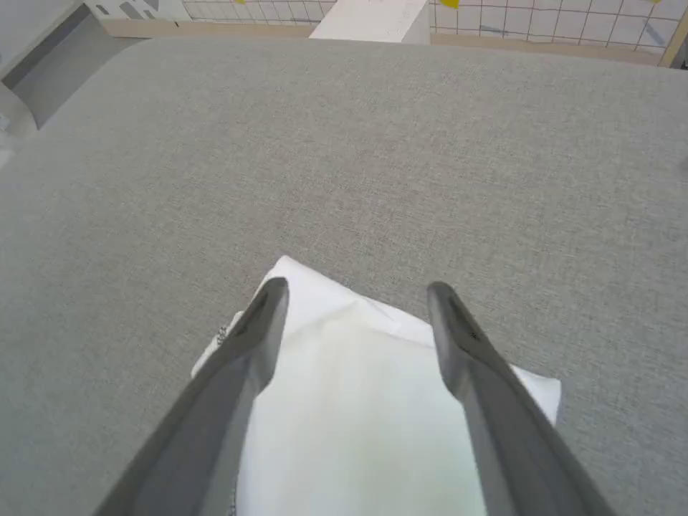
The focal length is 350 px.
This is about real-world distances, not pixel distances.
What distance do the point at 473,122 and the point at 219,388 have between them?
0.804ft

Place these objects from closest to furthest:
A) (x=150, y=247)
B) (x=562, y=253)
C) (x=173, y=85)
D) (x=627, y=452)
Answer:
(x=627, y=452) < (x=562, y=253) < (x=150, y=247) < (x=173, y=85)

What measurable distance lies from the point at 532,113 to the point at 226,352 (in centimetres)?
25.5

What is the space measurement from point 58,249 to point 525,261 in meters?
0.367

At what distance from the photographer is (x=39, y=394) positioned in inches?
9.51

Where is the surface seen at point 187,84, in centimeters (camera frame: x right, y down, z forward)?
(-16.9, -18.7, 37.7)

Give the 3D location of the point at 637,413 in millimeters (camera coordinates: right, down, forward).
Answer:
(126, 67, 148)

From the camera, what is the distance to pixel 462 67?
284 mm

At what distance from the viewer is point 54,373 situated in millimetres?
245

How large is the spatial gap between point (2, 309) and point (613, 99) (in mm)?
501

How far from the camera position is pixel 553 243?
191 millimetres

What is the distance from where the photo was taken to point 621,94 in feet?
0.766

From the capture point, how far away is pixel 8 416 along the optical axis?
242mm

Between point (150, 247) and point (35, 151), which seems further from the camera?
point (35, 151)

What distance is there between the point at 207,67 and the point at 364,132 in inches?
9.36

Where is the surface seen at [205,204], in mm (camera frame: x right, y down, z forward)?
(-108, -41, 273)

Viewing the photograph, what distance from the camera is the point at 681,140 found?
0.670 feet

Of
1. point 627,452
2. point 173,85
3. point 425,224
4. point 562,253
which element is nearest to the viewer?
point 627,452

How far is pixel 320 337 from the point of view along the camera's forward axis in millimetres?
194

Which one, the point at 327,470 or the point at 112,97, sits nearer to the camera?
the point at 327,470

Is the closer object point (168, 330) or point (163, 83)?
point (168, 330)

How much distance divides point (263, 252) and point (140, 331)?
9.9 cm

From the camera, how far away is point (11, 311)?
0.287m
